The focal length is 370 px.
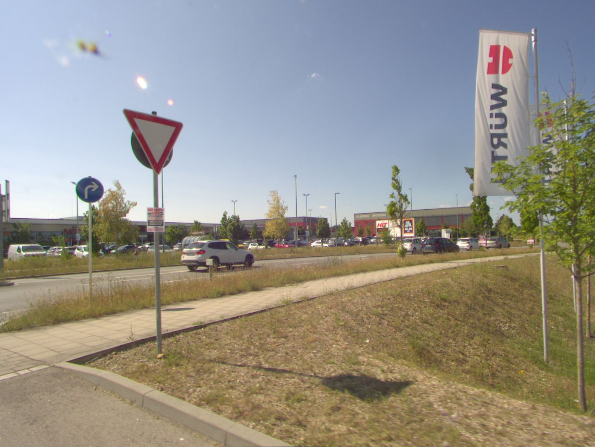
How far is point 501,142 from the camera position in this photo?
31.5ft

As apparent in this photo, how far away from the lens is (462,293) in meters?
11.2

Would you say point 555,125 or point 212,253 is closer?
point 555,125

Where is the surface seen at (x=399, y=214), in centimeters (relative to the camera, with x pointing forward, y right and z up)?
(2210, 613, 55)

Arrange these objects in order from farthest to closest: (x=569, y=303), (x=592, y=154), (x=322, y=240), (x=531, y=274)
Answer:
(x=322, y=240) → (x=531, y=274) → (x=569, y=303) → (x=592, y=154)

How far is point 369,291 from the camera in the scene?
30.1ft

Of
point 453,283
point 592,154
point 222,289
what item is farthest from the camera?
point 453,283

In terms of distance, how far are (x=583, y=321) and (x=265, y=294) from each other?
1152 centimetres

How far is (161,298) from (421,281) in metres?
7.83

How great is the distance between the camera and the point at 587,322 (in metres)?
12.9

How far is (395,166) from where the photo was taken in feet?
71.6

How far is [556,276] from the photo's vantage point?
20.6 metres

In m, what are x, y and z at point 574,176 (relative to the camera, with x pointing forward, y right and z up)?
(6.36, 4.70, 0.77)

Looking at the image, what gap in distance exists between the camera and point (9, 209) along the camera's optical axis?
18.2m

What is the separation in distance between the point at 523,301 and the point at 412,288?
6.00m

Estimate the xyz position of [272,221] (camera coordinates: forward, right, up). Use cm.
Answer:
(4232, -292, 25)

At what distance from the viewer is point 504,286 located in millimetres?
13732

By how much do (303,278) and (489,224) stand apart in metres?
22.9

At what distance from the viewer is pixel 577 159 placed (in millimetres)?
5954

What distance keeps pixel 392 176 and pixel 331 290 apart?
13.7 m

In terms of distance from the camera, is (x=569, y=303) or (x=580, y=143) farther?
(x=569, y=303)

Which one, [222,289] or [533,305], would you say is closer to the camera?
[222,289]

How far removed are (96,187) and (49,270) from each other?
13.9 m
